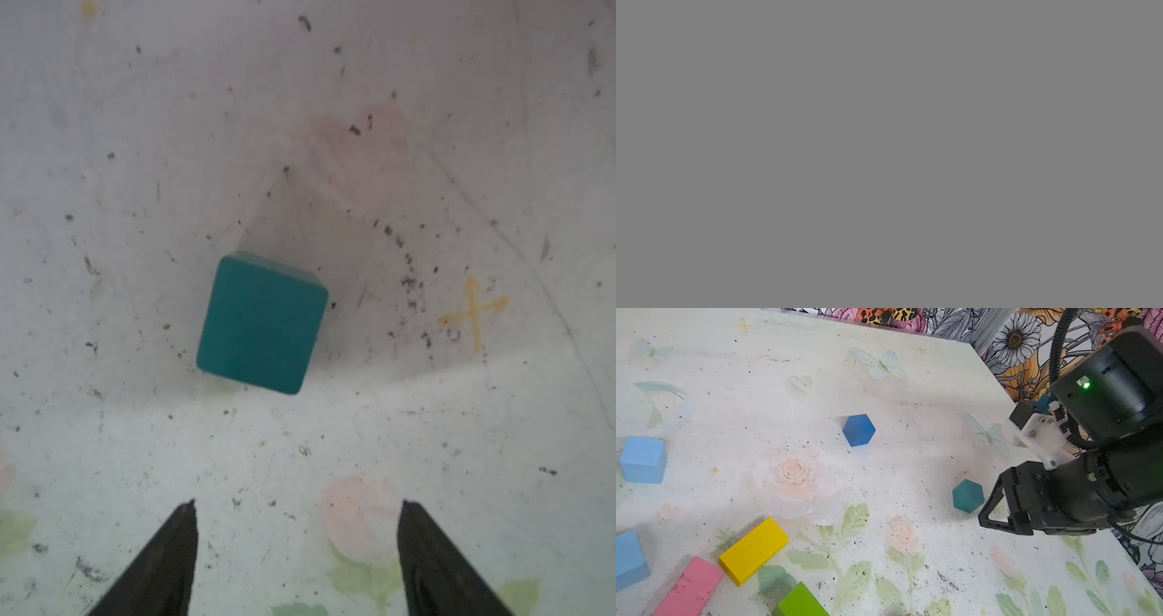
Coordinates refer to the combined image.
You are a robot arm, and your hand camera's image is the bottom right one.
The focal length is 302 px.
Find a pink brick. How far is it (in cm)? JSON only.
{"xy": [683, 599], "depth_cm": 24.6}
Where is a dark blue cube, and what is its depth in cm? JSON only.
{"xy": [858, 430], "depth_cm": 41.6}
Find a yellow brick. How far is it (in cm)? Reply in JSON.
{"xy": [753, 550], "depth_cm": 28.8}
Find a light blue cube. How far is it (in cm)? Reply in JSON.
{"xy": [619, 561], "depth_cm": 23.1}
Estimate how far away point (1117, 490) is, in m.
0.258
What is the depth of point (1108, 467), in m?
0.259
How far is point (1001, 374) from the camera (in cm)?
81.5
